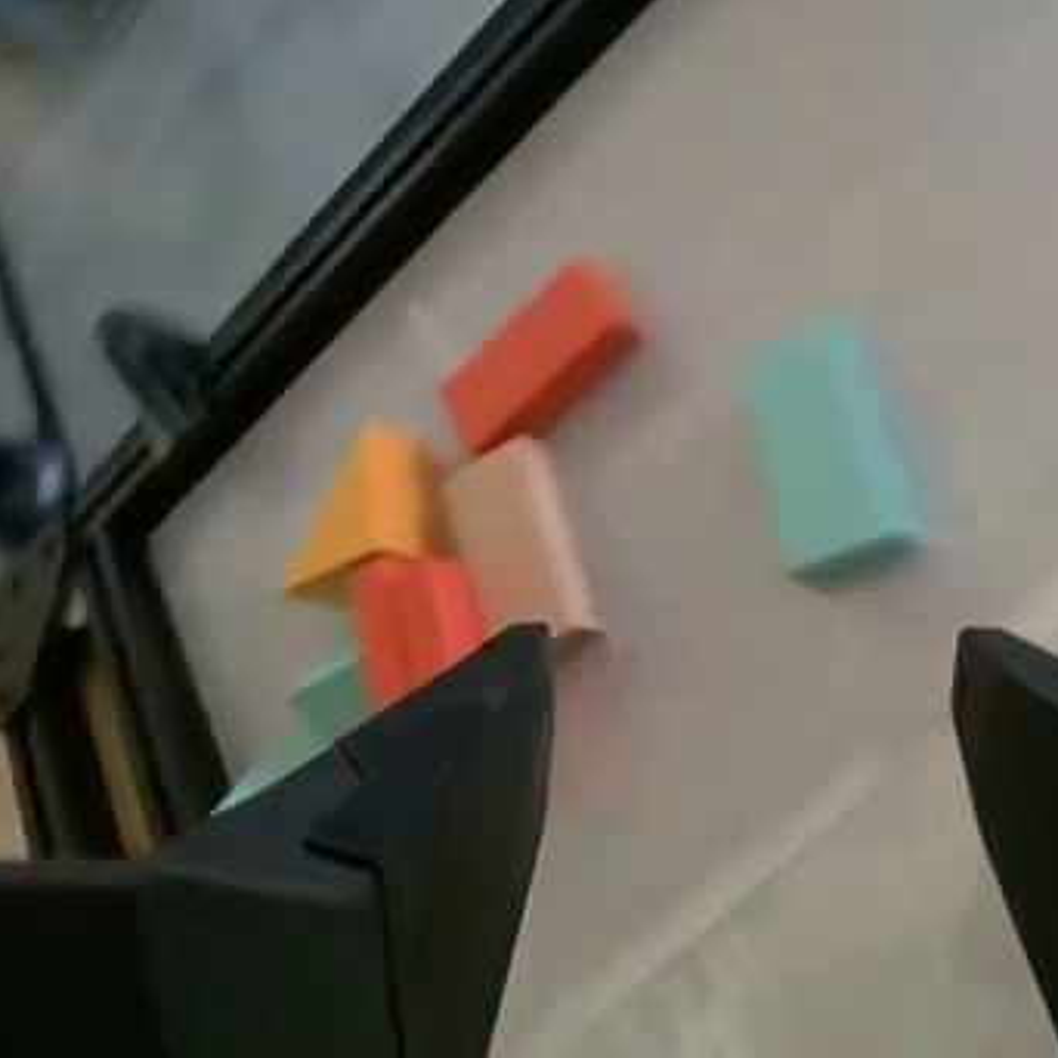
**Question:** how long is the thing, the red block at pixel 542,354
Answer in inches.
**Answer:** 2.6 in.

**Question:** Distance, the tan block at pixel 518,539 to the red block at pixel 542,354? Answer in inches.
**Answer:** 2.2 in.

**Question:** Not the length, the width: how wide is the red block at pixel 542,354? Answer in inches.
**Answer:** 1.4 in.

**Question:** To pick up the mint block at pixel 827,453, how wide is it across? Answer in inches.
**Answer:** 1.3 in.

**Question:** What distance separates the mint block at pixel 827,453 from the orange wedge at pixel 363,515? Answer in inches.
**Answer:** 5.6 in.

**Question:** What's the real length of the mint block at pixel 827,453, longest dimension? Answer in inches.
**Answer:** 2.6 in.

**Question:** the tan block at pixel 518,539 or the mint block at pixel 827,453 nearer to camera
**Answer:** The mint block.

